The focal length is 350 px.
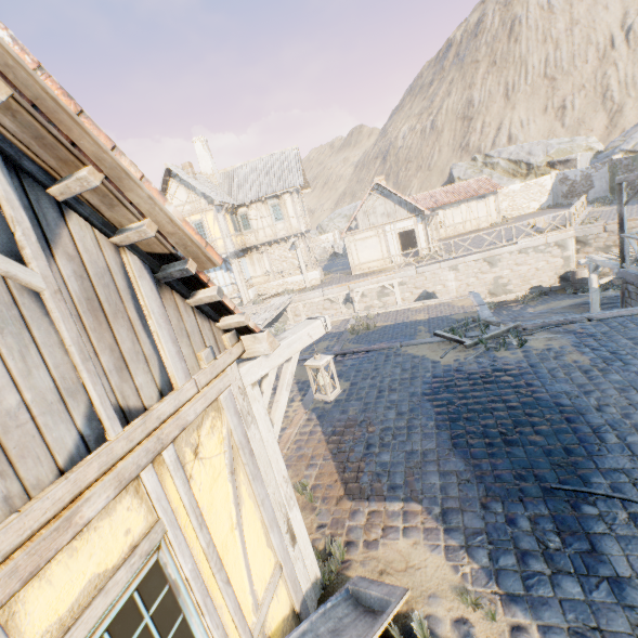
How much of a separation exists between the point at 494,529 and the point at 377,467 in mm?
1898

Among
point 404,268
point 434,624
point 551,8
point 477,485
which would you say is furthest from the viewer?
point 551,8

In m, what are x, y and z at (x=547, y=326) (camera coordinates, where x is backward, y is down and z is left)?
(-9.06, 0.19, -5.84)

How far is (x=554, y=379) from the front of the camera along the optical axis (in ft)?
22.5

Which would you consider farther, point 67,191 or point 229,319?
point 229,319

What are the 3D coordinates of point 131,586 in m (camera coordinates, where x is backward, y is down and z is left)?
(-1.88, 1.47, 1.03)

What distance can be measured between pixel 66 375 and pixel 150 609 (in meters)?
1.43

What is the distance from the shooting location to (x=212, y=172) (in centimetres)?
2544

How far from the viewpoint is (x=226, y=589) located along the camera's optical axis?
2.51 meters

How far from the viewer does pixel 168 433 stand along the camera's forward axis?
2.23 m

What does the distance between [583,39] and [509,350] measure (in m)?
77.6

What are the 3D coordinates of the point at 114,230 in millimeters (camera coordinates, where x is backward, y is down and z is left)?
(-2137, -558, 1286)

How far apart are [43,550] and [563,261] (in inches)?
1004

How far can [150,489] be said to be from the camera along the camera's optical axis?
204 centimetres

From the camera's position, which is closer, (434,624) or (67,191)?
(67,191)

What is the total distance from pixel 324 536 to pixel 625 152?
37.9m

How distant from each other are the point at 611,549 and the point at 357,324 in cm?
1043

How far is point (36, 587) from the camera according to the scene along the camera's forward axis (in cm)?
147

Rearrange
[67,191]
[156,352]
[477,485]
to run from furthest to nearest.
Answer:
[477,485], [156,352], [67,191]

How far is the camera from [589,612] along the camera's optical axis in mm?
3242

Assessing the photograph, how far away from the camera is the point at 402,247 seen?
100 feet

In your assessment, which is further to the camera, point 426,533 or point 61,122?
point 426,533

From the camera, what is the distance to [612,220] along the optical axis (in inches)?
799
